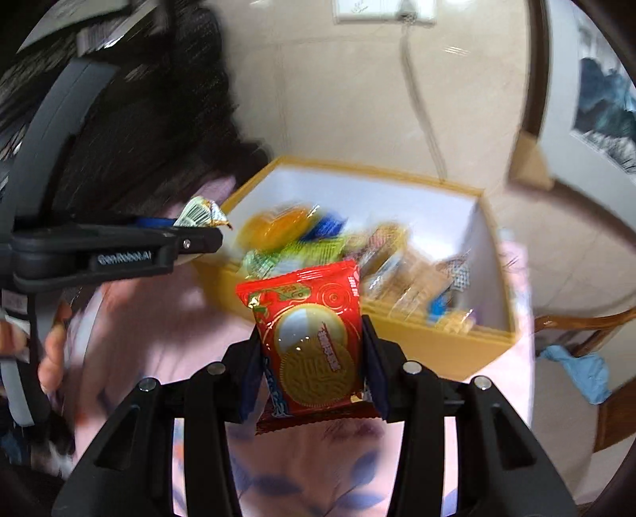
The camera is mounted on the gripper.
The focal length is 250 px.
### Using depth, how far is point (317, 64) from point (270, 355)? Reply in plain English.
roughly 48.9 centimetres

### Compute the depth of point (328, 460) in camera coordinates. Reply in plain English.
It's roughly 18.3 centimetres from the lens.

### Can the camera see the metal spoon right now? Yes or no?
no

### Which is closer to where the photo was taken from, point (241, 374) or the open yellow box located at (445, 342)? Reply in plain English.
Point (241, 374) sits closer.

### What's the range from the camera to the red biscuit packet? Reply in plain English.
It's about 10.2 centimetres away.

